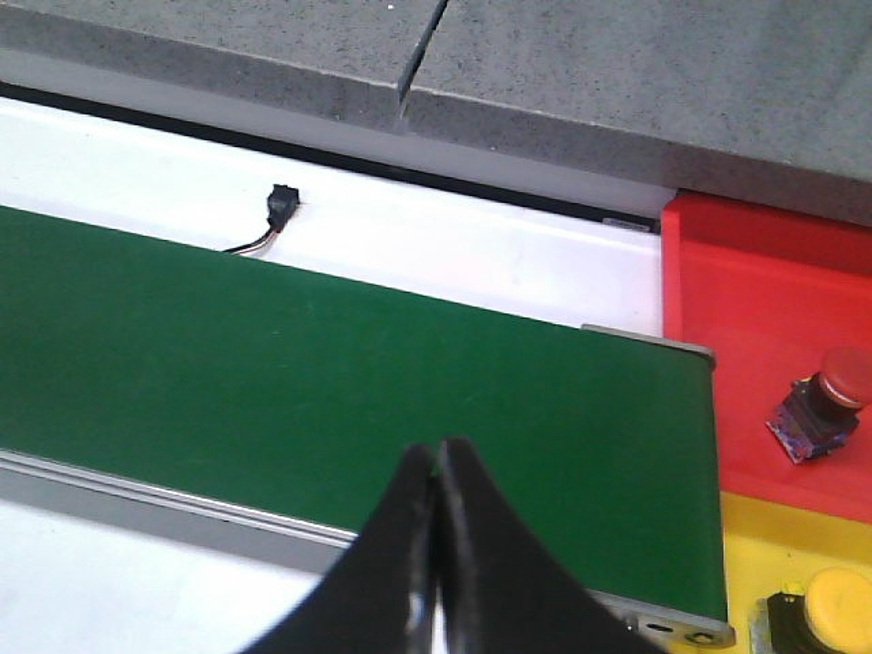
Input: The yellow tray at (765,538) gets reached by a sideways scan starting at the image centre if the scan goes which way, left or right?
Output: right
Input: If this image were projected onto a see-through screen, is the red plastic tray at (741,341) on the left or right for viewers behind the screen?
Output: left
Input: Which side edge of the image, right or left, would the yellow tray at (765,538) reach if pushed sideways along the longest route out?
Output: left
